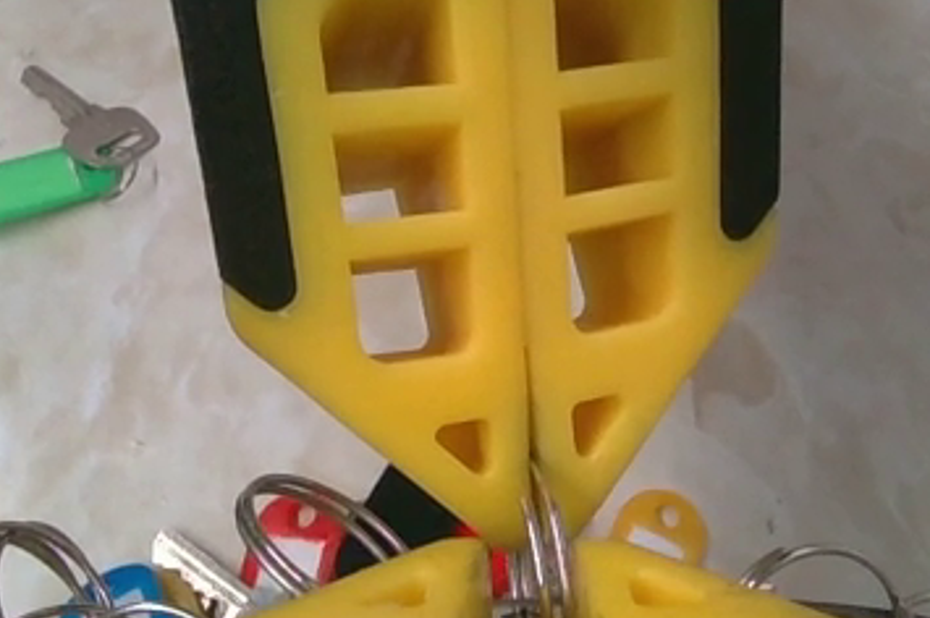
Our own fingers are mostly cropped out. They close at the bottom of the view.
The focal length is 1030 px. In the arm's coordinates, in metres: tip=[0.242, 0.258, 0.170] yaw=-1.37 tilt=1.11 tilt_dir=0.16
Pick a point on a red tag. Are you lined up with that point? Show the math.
Red tag: at (289, 538)
Going straight down, the gripper lands at: (530, 614)
Gap right in the picture ≈ -0.046 m
Gap up in the picture ≈ 0.057 m
Picture right, in the arm's axes = (cos(yaw), sin(yaw)) = (cos(-1.37), sin(-1.37)) = (0.199, -0.980)
Picture up, in the arm's axes = (-sin(yaw), cos(yaw)) = (0.980, 0.199)
Move = gap right × picture right + gap up × picture up = -0.046 × (0.199, -0.980) + 0.057 × (0.980, 0.199) = (0.047, 0.056) m
New position = tip + move = (0.242, 0.258) + (0.047, 0.056) = (0.289, 0.314) m
Distance to move = √(0.047² + 0.056²) = 0.073 m
Lined up (within 0.02 m)? 0.073 ≥ 0.02, so no
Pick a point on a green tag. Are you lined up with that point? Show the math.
Green tag: at (32, 187)
Going straight down, the gripper lands at: (530, 614)
Gap right in the picture ≈ -0.129 m
Gap up in the picture ≈ 0.154 m
Picture right, in the arm's axes = (cos(yaw), sin(yaw)) = (cos(-1.37), sin(-1.37)) = (0.199, -0.980)
Picture up, in the arm's axes = (-sin(yaw), cos(yaw)) = (0.980, 0.199)
Move = gap right × picture right + gap up × picture up = -0.129 × (0.199, -0.980) + 0.154 × (0.980, 0.199) = (0.125, 0.157) m
New position = tip + move = (0.242, 0.258) + (0.125, 0.157) = (0.367, 0.415) m
Distance to move = √(0.125² + 0.157²) = 0.201 m
Lined up (within 0.02 m)? 0.201 ≥ 0.02, so no
